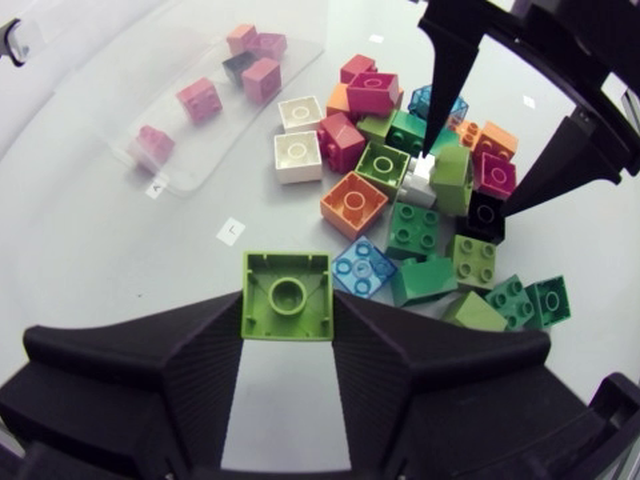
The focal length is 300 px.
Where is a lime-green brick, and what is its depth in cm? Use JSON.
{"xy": [288, 298], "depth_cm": 10.0}
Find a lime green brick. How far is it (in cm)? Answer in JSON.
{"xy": [451, 180], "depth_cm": 15.5}
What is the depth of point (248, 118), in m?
0.249
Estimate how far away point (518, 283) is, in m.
0.148
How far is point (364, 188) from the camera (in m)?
0.192
